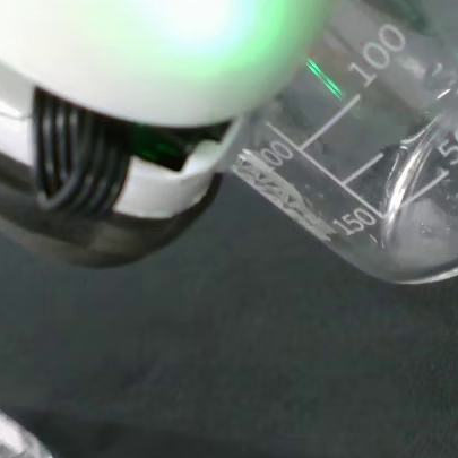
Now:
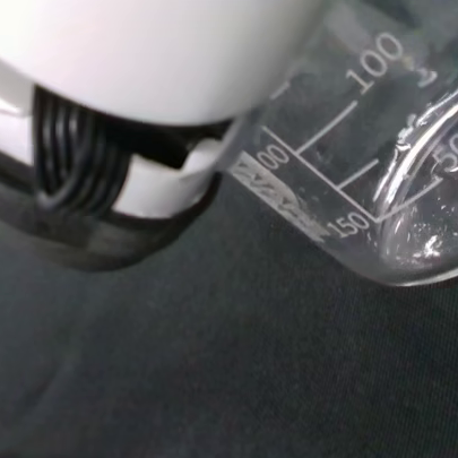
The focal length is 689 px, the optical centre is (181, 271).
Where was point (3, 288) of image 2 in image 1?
[81, 273]
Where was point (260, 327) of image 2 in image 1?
[379, 358]
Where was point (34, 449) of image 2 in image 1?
[146, 423]
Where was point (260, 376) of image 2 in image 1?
[383, 397]
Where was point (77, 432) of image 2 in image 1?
[194, 415]
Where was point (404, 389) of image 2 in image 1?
out of view
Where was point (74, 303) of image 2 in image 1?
[172, 303]
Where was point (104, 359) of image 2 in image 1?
[215, 357]
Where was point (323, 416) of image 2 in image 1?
[445, 436]
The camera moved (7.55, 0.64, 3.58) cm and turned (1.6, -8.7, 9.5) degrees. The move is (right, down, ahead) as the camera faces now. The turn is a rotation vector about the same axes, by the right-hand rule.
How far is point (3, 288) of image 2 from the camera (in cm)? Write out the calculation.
Match in image 1: (81, 273)
Lens distortion: small
Corrected for the turn = (81, 273) rotated by (-1.6, 8.7, -9.5) degrees = (189, 300)
Disparity in x = 189 - 3 = 186 px
Pixels from centre = 189 - 181 = 8 px
Depth = (focal length × move right - pixels from centre × move ahead) / disparity = (689 × 7.55 - 8 × 3.58) / 186 = (5201.95 - 28.64) / 186 = 5173.31 / 186 = 27.8 cm
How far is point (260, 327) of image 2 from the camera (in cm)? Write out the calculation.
Match in image 1: (379, 358)
Lens distortion: small
Corrected for the turn = (379, 358) rotated by (-1.6, 8.7, -9.5) degrees = (513, 338)
Disparity in x = 513 - 260 = 253 px
Pixels from centre = 513 - 181 = 332 px
Depth = (focal length × move right - pixels from centre × move ahead) / disparity = (689 × 7.55 - 332 × 3.58) / 253 = (5201.95 - 1188.56) / 253 = 4013.39 / 253 = 15.9 cm
